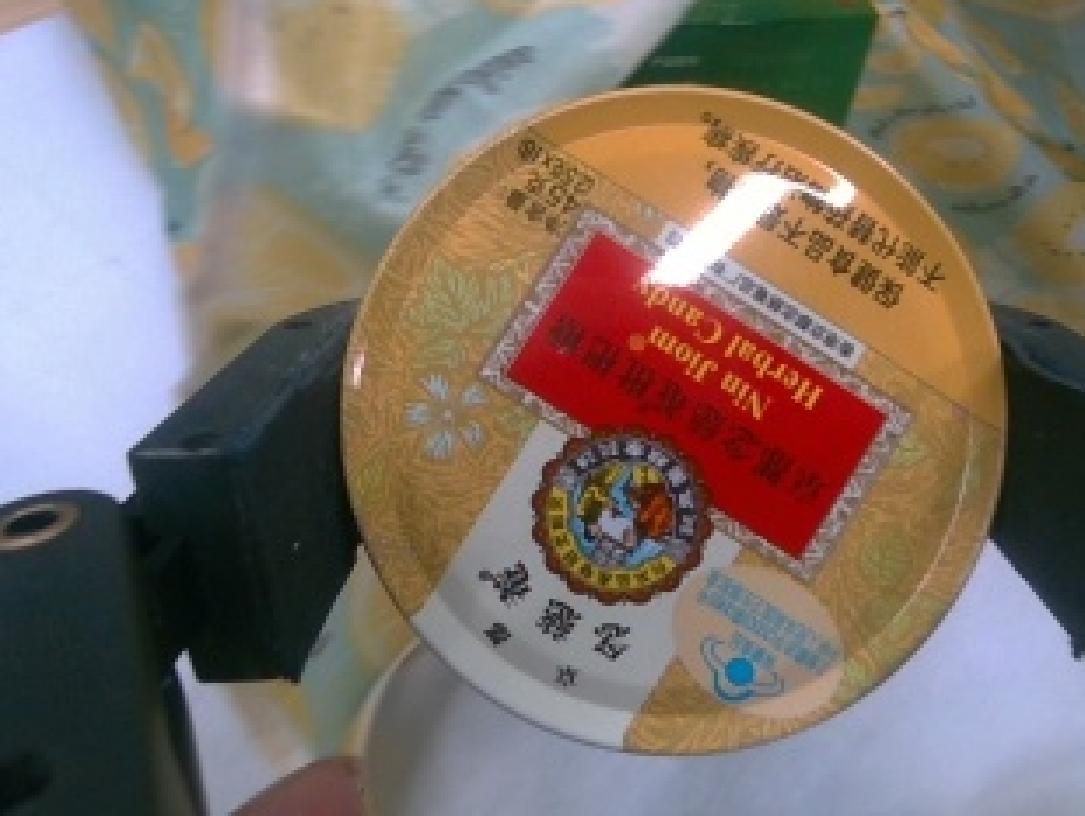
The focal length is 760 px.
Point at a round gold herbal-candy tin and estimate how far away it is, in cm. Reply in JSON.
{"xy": [673, 425], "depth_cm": 7.2}
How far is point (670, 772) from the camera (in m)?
0.18
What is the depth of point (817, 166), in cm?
7.2
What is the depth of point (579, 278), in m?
0.07
